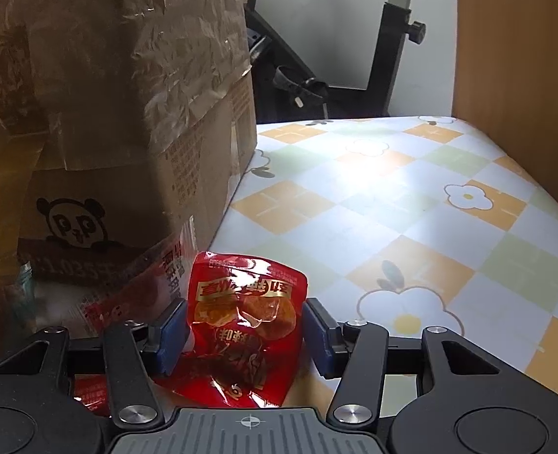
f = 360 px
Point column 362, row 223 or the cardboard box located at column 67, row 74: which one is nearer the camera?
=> The cardboard box located at column 67, row 74 sits closer.
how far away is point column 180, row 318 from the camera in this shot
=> Looks like 11.5 cm.
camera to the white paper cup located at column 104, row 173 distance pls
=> I don't see a white paper cup.
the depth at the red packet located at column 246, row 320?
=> The camera is 12.8 cm from the red packet located at column 246, row 320.
